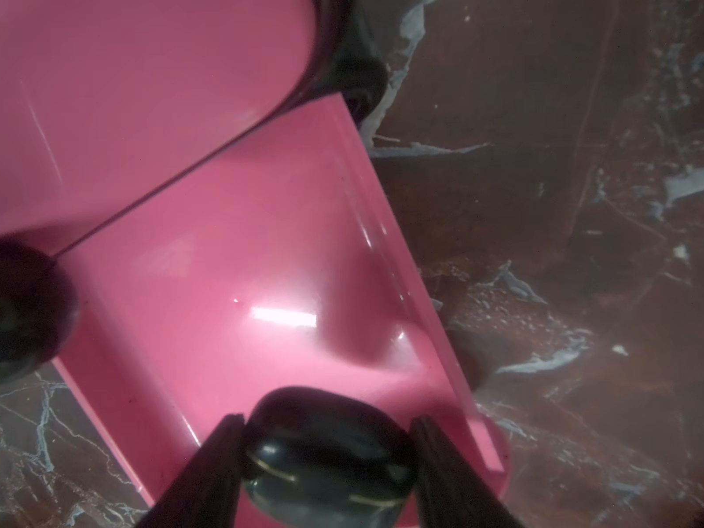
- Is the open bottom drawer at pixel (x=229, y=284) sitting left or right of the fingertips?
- Left
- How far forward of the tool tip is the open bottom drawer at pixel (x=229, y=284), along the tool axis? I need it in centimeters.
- Roughly 6.4 cm
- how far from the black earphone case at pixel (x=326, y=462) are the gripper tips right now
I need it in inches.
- Roughly 0.5 in
